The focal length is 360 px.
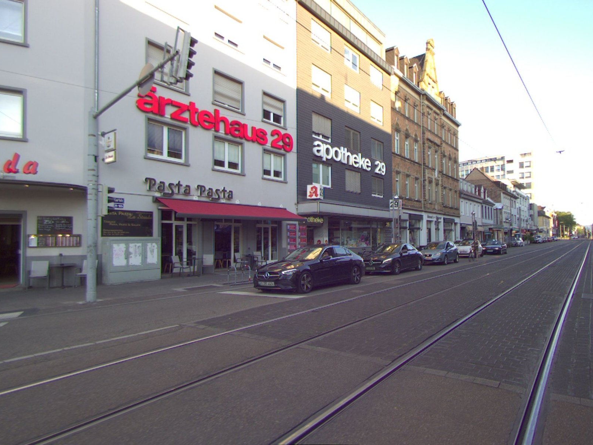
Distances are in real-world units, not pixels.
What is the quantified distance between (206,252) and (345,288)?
28.8 ft

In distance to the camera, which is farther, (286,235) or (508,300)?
(286,235)

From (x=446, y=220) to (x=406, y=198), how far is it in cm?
1448

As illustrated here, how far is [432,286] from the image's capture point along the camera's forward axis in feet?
34.4

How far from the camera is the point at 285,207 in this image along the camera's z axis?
21506mm

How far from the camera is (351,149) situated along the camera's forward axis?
27385 millimetres

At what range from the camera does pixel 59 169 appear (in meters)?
13.2

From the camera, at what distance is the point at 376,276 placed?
1420 centimetres

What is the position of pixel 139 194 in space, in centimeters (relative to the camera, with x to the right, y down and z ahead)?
(-624, -107, 1502)

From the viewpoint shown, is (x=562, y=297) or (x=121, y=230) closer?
(x=562, y=297)

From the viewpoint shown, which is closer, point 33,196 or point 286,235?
point 33,196

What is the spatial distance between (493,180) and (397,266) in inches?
2677

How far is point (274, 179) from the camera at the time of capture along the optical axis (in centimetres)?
2107

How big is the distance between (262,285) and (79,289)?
582 centimetres

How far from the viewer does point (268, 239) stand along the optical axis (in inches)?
818

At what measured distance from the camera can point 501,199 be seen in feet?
241

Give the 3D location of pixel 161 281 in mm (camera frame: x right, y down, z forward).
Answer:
(-4843, 2055, 13507)

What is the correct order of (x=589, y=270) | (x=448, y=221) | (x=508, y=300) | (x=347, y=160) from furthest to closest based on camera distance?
(x=448, y=221) > (x=347, y=160) > (x=589, y=270) > (x=508, y=300)

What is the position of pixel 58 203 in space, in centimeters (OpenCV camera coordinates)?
(-818, -62, 1313)

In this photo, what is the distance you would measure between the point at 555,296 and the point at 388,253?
320 inches

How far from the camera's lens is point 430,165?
132ft

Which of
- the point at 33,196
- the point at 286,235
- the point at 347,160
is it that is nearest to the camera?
the point at 33,196

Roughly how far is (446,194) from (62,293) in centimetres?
4315
